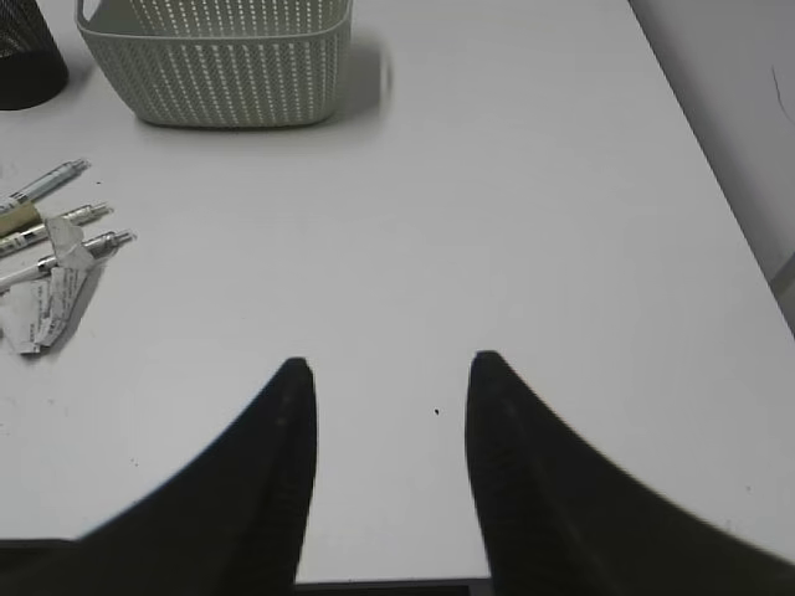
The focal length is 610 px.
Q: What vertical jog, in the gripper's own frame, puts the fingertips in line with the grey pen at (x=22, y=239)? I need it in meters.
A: Down by 0.083 m
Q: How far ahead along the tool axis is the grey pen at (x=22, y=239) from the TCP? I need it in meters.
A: 0.312 m
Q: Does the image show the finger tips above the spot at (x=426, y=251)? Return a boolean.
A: False
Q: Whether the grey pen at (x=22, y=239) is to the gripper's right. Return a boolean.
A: False
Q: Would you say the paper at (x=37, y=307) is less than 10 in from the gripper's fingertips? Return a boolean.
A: False
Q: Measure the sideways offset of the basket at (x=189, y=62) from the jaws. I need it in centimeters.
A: Left by 14.4 cm
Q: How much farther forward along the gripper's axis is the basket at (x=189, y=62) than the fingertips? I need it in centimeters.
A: 38.2 cm
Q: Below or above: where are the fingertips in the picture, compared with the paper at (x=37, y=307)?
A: Below
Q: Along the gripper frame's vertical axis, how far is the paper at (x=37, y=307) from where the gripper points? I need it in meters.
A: Down by 0.108 m
